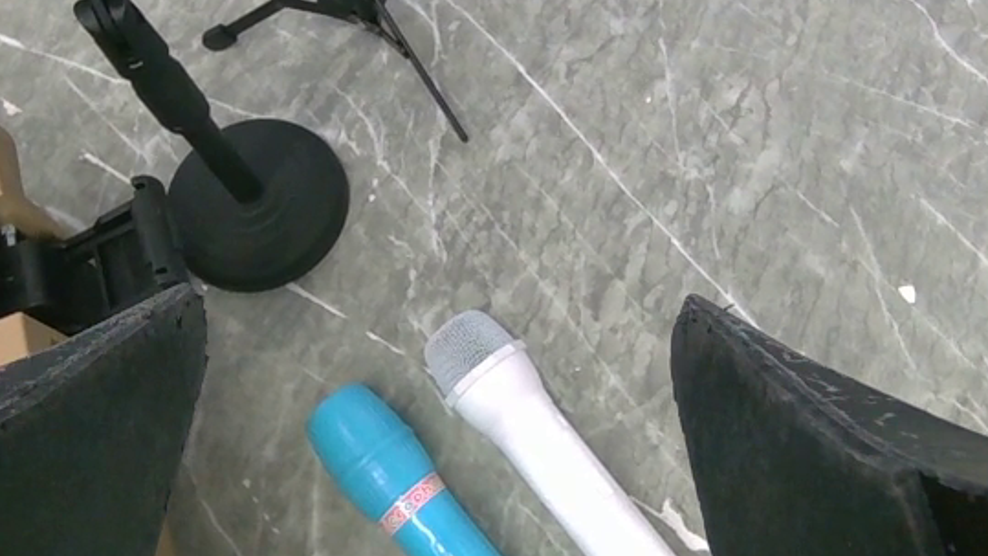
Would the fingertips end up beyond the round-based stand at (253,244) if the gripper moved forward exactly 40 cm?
yes
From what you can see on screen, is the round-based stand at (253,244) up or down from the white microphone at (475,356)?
up
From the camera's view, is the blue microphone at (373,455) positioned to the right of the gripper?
no
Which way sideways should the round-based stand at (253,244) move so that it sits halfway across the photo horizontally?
right
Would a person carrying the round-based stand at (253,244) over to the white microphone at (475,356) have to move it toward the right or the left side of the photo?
right
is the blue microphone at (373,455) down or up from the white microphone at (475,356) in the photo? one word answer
down
